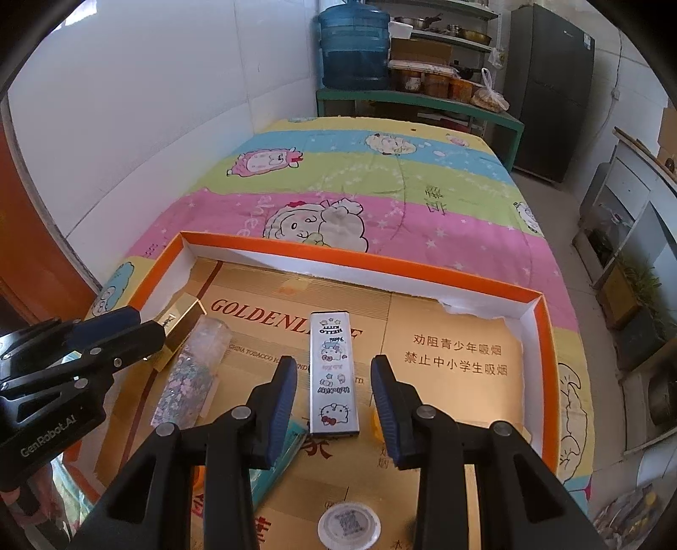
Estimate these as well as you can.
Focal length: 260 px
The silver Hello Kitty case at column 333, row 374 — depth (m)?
~0.137 m
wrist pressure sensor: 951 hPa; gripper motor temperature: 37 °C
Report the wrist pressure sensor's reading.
The wrist pressure sensor reads 951 hPa.
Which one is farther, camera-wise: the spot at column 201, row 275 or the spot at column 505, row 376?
the spot at column 201, row 275
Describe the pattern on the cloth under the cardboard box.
It has wide pastel stripes with cartoon characters printed on them.
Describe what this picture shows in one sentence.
A robot gripper is held over an open cardboard box with a few small items in it, resting on a colourful cartoon-print cloth in a tiled room.
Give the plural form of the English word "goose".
Geese
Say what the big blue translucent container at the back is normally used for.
It is normally used to store drinking water.
